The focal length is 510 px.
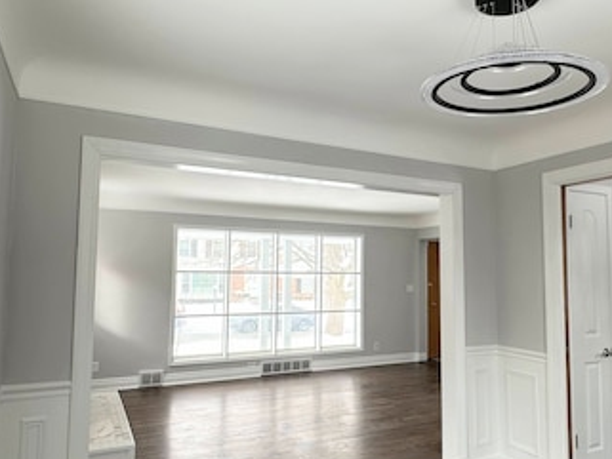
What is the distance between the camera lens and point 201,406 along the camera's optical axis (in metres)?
5.64

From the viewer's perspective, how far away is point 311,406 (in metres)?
5.56

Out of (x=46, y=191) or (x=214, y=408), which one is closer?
(x=46, y=191)

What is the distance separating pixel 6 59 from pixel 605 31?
2470 millimetres

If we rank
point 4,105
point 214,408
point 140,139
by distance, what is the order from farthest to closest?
1. point 214,408
2. point 140,139
3. point 4,105

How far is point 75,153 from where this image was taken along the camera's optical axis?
2.60 meters

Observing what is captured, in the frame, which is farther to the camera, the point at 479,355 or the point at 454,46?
the point at 479,355

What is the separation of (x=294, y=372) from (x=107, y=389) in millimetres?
2500

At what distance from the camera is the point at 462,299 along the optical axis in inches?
140

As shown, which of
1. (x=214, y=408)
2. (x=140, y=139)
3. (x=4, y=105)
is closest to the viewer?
(x=4, y=105)

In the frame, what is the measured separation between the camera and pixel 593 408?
340 cm

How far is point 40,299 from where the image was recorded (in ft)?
8.16

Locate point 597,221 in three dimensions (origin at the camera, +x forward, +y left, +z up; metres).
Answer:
(3.58, -2.15, 0.05)

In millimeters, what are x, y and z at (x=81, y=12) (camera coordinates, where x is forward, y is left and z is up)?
(2095, 873, 851)

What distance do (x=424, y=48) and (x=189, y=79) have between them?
3.97ft

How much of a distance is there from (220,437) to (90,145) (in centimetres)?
302

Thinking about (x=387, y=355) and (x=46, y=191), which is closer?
(x=46, y=191)

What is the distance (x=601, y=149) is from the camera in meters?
3.00

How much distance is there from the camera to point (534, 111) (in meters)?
1.88

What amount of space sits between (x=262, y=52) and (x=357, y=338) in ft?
20.5

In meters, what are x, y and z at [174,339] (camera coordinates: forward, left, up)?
(6.85, 1.71, -1.47)

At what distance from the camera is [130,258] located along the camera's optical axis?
678 cm

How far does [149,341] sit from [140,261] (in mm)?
1043
